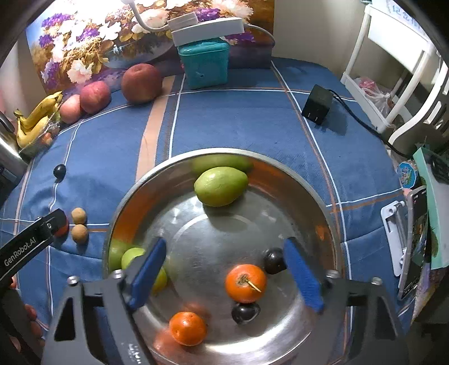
Q1. Against the steel bowl @ (323,205), is the teal box @ (204,62) farther from or nearer to the camera? Reply farther or closer.
A1. Farther.

Q2. Which direction in the image, down or up, should the teal box @ (204,62) be moved toward the green mango?
A2. Down.

Q3. Ignoring left and right, is the steel bowl @ (323,205) up or down from the black charger in the picture?
A3. Down.

Q4. if the fingers only open to 5 in, is the green mango too wide for them? Reply YES or NO.
A4. NO.

